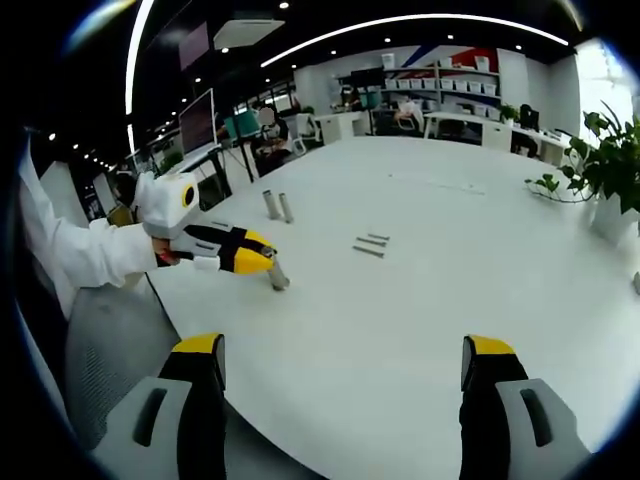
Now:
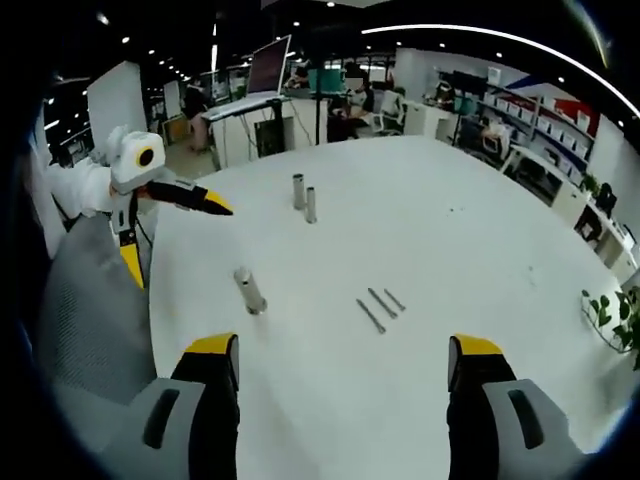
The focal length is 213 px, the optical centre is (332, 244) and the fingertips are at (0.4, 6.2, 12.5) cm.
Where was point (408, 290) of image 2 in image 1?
[386, 227]
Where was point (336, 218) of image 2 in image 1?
[307, 212]
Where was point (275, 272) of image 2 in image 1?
[282, 259]
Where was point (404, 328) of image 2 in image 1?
[396, 250]
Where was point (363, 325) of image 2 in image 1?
[364, 259]
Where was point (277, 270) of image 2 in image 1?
[283, 257]
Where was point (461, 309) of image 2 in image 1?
[430, 227]
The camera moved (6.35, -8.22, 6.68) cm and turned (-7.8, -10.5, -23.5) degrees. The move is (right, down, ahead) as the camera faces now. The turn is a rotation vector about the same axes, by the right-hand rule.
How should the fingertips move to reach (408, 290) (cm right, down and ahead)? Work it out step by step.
In image 1: (386, 227)
Lens distortion: small
With the camera's turn undone = (386, 227) rotated by (7.8, 10.5, 23.5) degrees = (439, 229)
Disparity in y = 229 - 290 = -61 px
Pixels from centre = 229 - 244 = -15 px
Depth = (focal length * move down - pixels from centre * move ahead) / disparity = (213 * (-8.22) - (-15) * 6.68) / (-61) = (-1750.86 - (-100.2)) / (-61) = -1650.66 / (-61) = 27.1 cm
Right of the camera ~ 10.3 cm
Down from the camera ~ 6.2 cm
From the fingertips = (right, down, depth) - fingertips = (10.3, 6.2, 27.1) - (0.4, 6.2, 12.5) = (9.9, 0.0, 14.6) cm
Is that point where the fingertips would close? no
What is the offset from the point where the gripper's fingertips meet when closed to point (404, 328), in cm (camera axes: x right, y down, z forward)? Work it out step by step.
In image 1: (396, 250)
Lens distortion: too large to triangulate
Estimated depth ~ 22.4 cm
Right of the camera ~ 8.4 cm
Down from the camera ~ 9.8 cm
From the fingertips = (right, down, depth) - fingertips = (8.4, 9.8, 22.4) - (0.4, 6.2, 12.5) = (8.0, 3.6, 9.9) cm
Is that point where the fingertips would close? no
